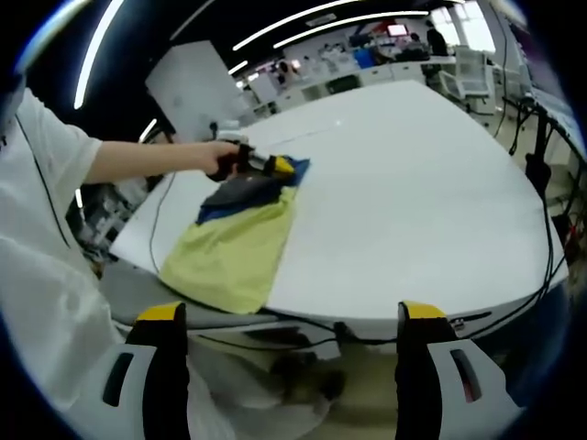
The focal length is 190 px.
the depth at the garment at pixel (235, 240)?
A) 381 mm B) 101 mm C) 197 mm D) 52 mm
A
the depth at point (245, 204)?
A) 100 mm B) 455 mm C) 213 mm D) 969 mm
B
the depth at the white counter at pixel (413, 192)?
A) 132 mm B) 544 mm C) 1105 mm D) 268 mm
D
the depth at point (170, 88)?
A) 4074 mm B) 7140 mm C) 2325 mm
C
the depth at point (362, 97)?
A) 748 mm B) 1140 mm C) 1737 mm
A
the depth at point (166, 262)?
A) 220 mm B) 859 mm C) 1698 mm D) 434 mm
D
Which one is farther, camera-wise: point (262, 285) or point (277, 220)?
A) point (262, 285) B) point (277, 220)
B
